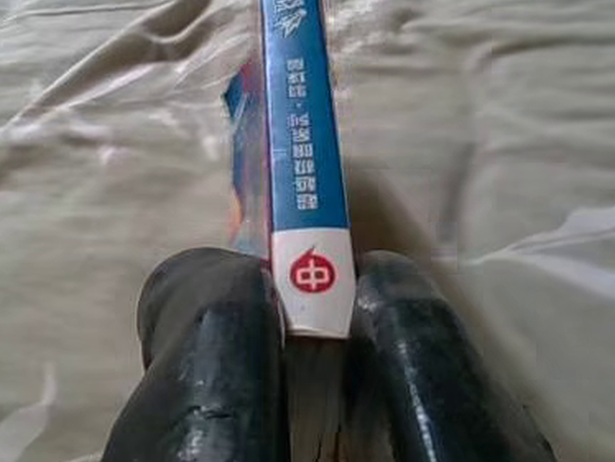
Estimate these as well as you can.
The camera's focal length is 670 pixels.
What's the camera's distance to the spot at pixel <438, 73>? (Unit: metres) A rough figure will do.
0.36 metres
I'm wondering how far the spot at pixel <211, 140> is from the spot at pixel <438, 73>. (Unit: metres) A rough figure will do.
0.13 metres
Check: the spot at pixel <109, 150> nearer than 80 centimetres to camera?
yes
